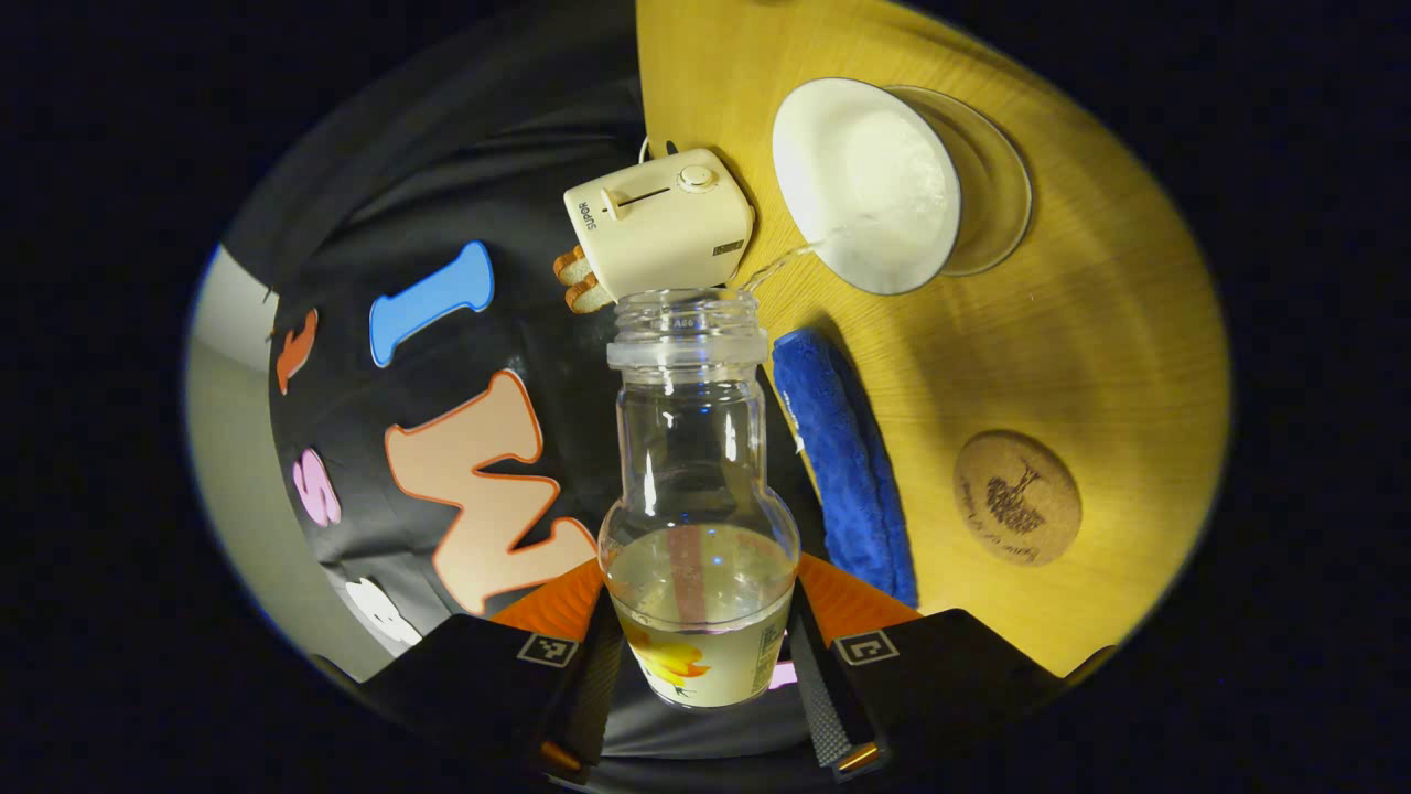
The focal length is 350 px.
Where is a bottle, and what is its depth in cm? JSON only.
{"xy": [698, 538], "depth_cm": 8.4}
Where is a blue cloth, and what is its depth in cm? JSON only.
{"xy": [816, 378], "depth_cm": 29.4}
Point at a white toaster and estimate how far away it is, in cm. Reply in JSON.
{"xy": [664, 213], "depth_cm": 29.0}
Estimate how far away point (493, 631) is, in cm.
6.2
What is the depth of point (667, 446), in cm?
8.5
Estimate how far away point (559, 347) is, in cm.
55.2
